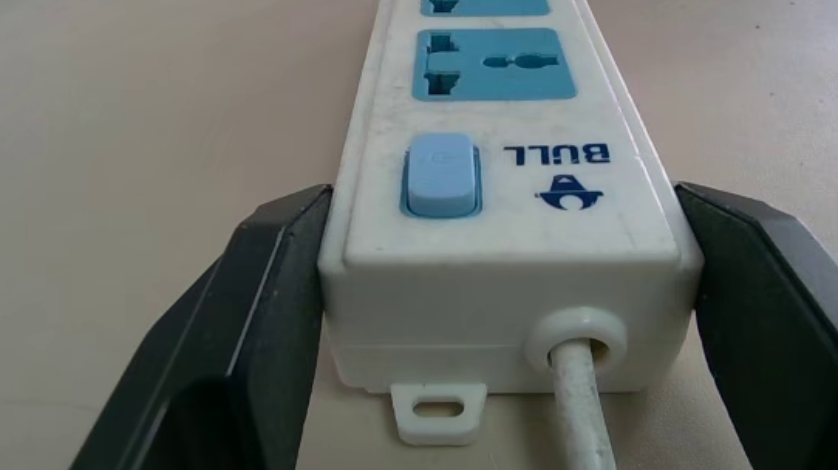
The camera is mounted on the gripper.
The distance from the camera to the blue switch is 3.7 in.
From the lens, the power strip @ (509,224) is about 3.6 in away.
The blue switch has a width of 0.5 in.
